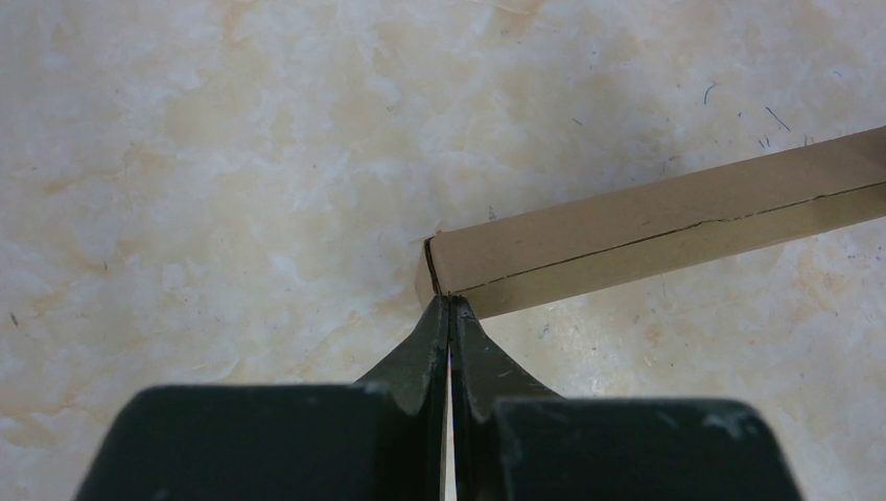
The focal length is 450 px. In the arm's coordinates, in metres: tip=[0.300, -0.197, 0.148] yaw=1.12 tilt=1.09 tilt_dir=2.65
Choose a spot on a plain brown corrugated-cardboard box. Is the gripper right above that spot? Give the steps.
Plain brown corrugated-cardboard box: at (521, 261)
Going straight down, the gripper lands at: (433, 328)
Error right in the image: about 0.021 m
Error up in the image: about 0.014 m
Image right, in the arm's axes = (cos(yaw), sin(yaw)) = (cos(1.12), sin(1.12)) = (0.436, 0.900)
Image up, in the arm's axes = (-sin(yaw), cos(yaw)) = (-0.900, 0.436)
Move = error right * image right + error up * image up = 0.021 * (0.436, 0.900) + 0.014 * (-0.900, 0.436) = (-0.003, 0.025) m
New position = tip + move = (0.300, -0.197) + (-0.003, 0.025) = (0.297, -0.172) m
Length of the move = sqrt((-0.003)^2 + 0.025^2) = 0.025 m
Lined up (within 0.02 m)? 0.025 >= 0.02, so no
